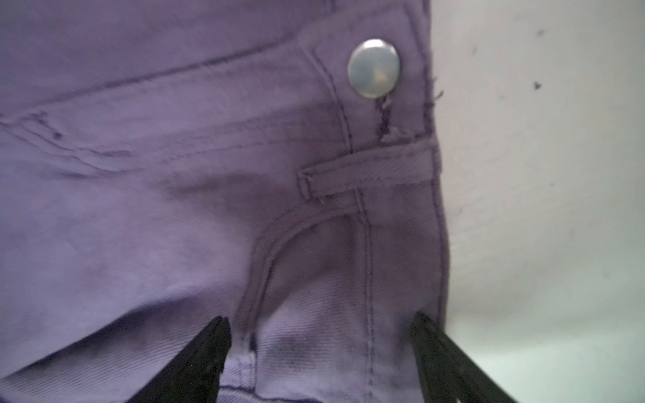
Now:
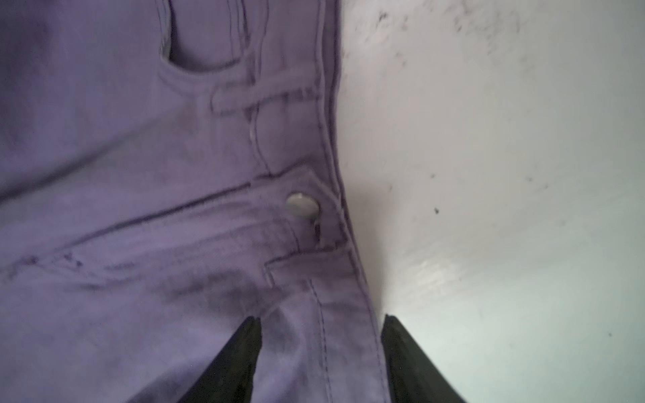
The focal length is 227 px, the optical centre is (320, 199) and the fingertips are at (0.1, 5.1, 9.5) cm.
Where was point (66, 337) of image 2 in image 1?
[40, 233]
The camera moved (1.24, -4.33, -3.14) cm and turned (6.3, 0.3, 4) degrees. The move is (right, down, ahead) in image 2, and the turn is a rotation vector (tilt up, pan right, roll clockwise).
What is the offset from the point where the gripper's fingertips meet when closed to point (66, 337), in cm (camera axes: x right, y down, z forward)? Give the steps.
In image 1: (40, 233)
Lens distortion: small, but non-square pixels can throw off triangulation
Estimated depth ≈ 14.6 cm
Right of the camera ≈ -16.4 cm
Down from the camera ≈ 8.3 cm
Offset = (right, down, depth) - fingertips = (-16.4, 8.3, 14.6) - (0.1, 5.1, 9.5) = (-16.5, 3.2, 5.1) cm
Would the fingertips close on that exact spot? no
